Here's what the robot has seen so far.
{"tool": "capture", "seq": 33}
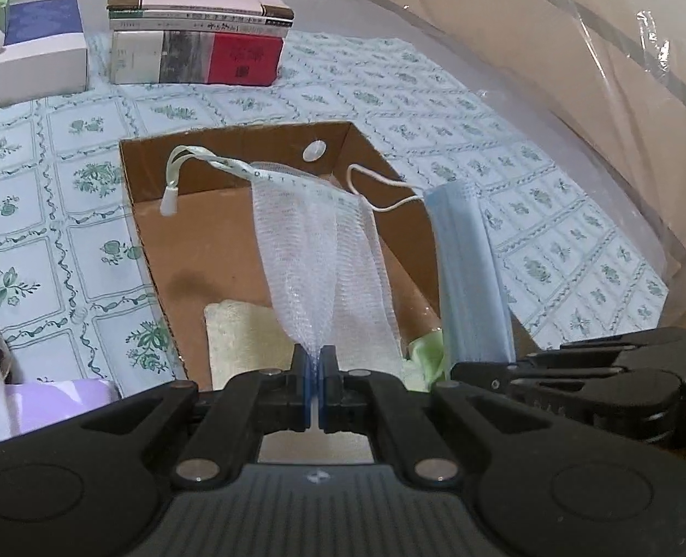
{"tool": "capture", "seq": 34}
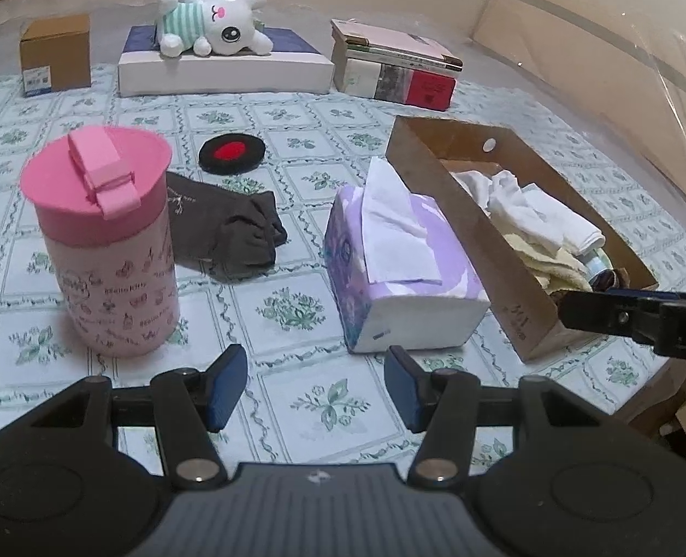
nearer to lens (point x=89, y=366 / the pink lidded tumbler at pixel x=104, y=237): the pink lidded tumbler at pixel x=104, y=237
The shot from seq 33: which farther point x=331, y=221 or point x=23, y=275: point x=23, y=275
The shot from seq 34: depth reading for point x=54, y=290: 270 mm
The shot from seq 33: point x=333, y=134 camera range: 365 mm
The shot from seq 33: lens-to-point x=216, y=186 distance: 335 mm
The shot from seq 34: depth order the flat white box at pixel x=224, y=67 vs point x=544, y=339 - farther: the flat white box at pixel x=224, y=67
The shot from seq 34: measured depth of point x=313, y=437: 253 mm
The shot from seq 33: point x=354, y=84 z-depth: 591 mm
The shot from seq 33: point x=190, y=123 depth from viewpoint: 389 mm
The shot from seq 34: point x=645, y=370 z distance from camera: 365 mm
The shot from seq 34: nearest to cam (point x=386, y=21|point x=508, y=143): point x=508, y=143
